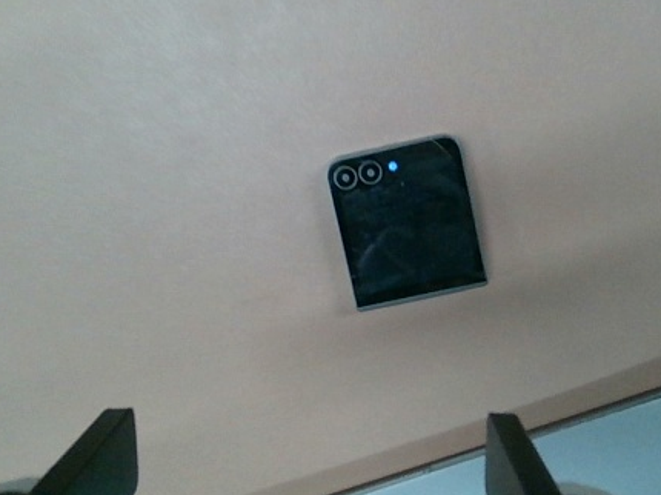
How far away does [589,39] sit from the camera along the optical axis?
0.953 ft

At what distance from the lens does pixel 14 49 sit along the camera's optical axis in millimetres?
316

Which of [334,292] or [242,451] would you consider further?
[242,451]

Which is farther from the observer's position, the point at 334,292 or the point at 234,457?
the point at 234,457

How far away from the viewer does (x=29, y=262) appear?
0.341 meters

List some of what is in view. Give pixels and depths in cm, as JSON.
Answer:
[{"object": "phone", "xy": [406, 223], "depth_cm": 31.2}]

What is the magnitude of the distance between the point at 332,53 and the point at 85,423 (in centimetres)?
25.4

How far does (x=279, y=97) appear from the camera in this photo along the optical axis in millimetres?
310

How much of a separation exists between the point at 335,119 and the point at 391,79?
35mm

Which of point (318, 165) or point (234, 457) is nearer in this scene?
point (318, 165)

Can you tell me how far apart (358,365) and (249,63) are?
6.88 inches

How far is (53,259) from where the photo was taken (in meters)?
0.339

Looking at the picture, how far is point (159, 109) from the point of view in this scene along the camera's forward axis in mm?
316

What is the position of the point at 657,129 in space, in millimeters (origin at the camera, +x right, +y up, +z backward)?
(170, 61, -298)

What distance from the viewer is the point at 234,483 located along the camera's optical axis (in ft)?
1.182

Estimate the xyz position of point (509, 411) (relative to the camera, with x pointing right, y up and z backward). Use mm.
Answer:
(101, -92, -337)

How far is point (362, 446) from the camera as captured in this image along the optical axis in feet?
1.146
